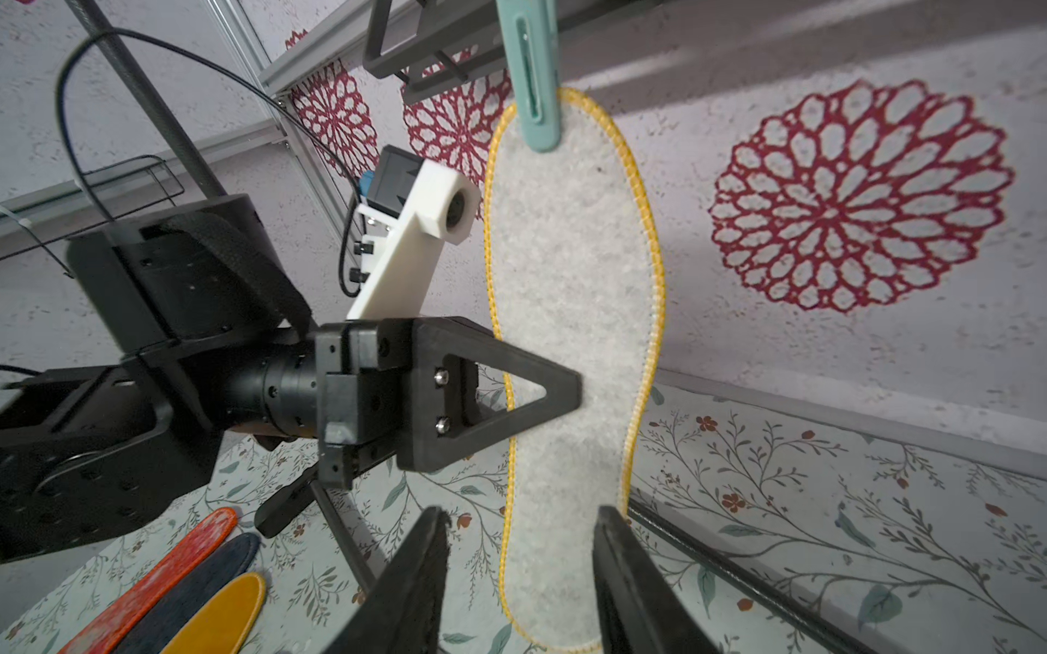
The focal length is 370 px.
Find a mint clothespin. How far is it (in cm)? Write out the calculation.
Position in the image: (521, 37)
Edges: (510, 76), (558, 73)
Apparent size = sqrt((558 - 510)^2 + (76 - 73)^2) = 48 px
Actual size: about 1.5 cm
Depth = focal length * actual size / apparent size = 370 * 1.5 / 48 = 11.6 cm
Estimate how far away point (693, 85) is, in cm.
29.1
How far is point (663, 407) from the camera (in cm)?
39.3
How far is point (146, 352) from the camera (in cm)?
16.3
